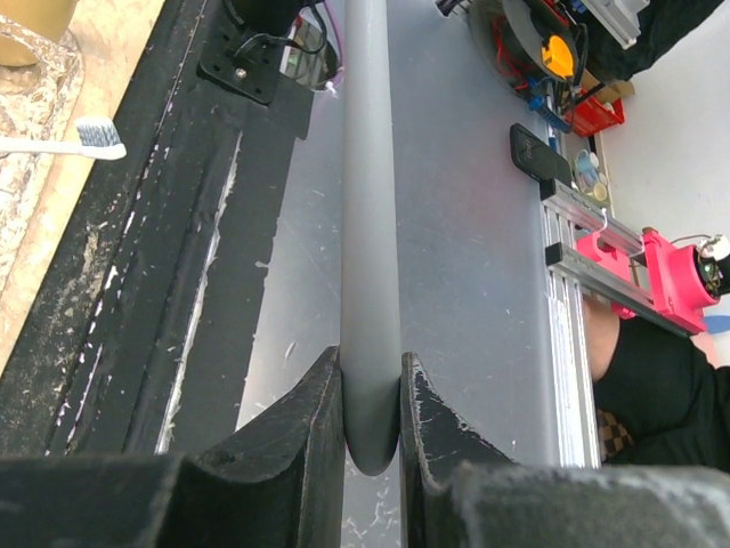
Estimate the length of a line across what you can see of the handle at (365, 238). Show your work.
Actual size ≈ 1.3 cm
Edges: (341, 238), (396, 238)
Apparent size = 396 - 341 = 55 px
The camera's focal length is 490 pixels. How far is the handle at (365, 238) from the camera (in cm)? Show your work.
Distance from the camera = focal length * actual size / apparent size = 490 * 1.3 / 55 = 11.6 cm
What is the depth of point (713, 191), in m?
2.35
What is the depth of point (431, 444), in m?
0.08
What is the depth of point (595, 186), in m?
2.66
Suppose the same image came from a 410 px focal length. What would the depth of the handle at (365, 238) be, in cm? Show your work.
Distance from the camera = focal length * actual size / apparent size = 410 * 1.3 / 55 = 9.7 cm
